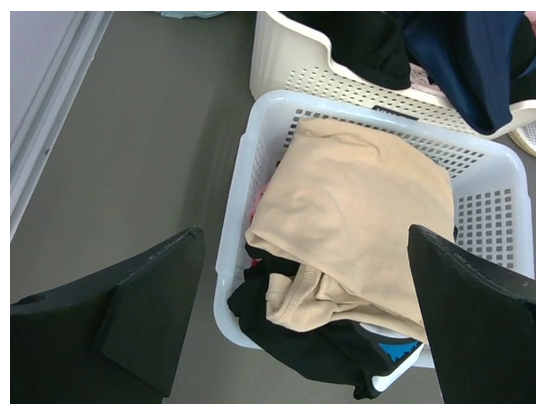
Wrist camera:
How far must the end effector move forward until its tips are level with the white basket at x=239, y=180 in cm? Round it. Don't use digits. fifteen centimetres
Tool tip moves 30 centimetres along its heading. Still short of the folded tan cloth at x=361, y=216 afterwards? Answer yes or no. no
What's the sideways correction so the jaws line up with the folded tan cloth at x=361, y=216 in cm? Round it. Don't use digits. right: six centimetres
